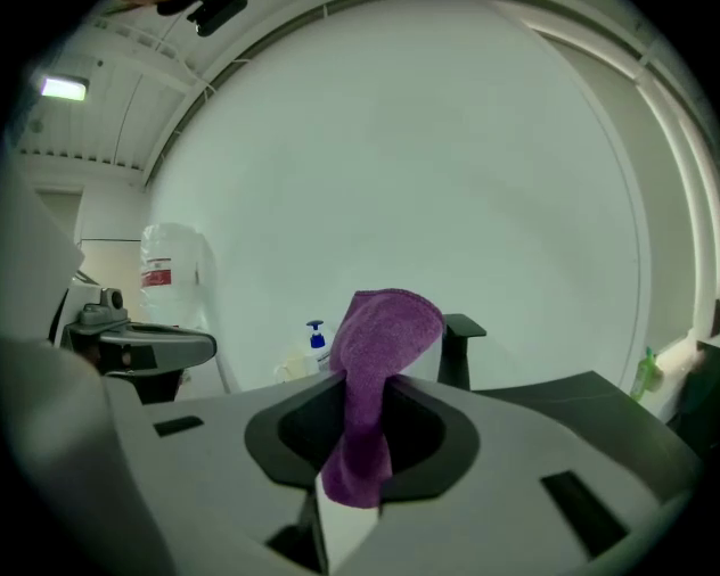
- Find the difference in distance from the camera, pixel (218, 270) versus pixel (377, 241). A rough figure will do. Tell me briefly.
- It's 21 cm deeper.
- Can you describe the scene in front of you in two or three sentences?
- My gripper is holding a purple cloth in front of a large, plain white wall. A bottle with a blue pump top stands behind the cloth, and a large white roll or bundle with a red label is off to the left. A lit lamp is on the ceiling at the upper left, and a green bottle sits near the right edge.
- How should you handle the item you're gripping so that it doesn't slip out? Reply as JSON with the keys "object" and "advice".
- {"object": "purple cloth", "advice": "Keep the jaws closed on the bunched middle and move smoothly so the loose ends don't snag."}
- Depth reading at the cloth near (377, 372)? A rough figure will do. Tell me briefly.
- The cloth near (377, 372) sits about 9 cm away.
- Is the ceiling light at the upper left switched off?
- No, it's lit.
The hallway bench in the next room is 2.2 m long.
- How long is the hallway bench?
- The hallway bench is 2.2 m long.
